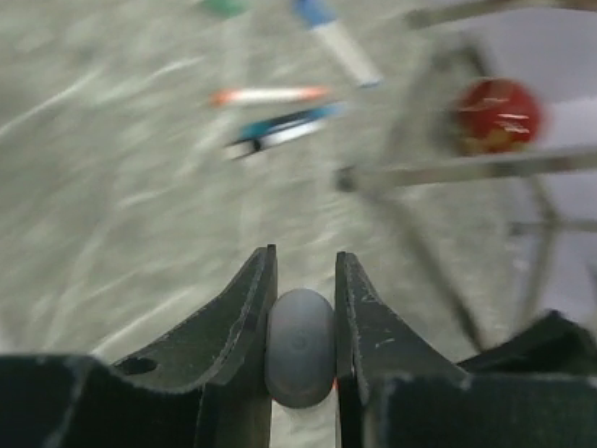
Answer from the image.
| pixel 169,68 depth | 0.382 meters. |
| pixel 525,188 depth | 0.872 meters. |
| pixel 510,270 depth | 0.877 meters. |
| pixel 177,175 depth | 0.383 meters. |
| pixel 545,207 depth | 0.839 meters. |
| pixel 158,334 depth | 0.367 meters. |
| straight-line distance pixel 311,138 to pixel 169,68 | 0.155 meters. |
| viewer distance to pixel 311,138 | 0.498 meters. |
